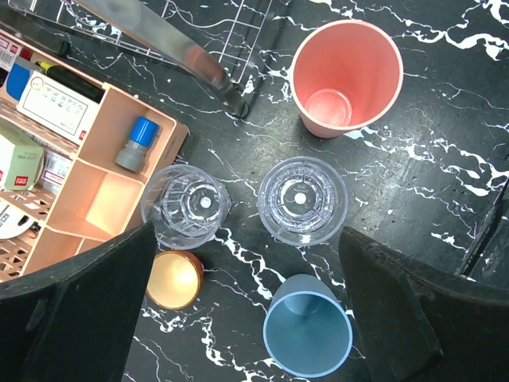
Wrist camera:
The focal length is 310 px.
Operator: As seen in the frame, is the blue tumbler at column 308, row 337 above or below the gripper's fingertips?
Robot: below
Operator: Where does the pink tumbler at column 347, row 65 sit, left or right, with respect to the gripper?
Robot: right
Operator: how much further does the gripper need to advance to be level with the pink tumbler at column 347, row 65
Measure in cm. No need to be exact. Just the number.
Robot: 21
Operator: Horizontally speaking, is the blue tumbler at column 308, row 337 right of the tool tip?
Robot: yes
